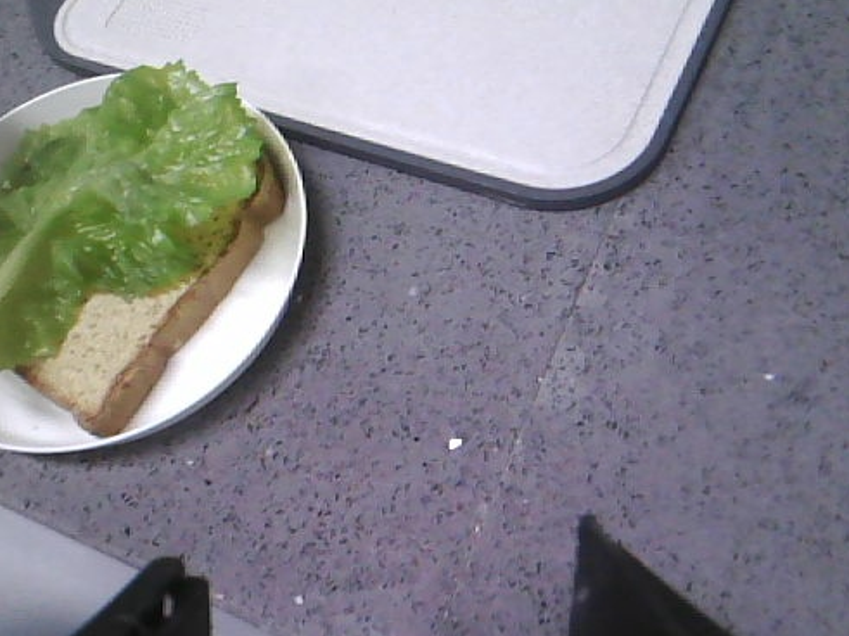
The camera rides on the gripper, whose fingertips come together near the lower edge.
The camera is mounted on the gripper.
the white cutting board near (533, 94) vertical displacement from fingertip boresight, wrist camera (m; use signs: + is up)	0.057
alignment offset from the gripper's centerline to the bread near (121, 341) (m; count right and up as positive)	-0.101, -0.031
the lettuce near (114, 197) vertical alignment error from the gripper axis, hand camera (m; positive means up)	0.022
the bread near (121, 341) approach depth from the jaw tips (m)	0.218
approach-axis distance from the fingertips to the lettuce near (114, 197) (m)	0.230
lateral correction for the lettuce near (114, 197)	left
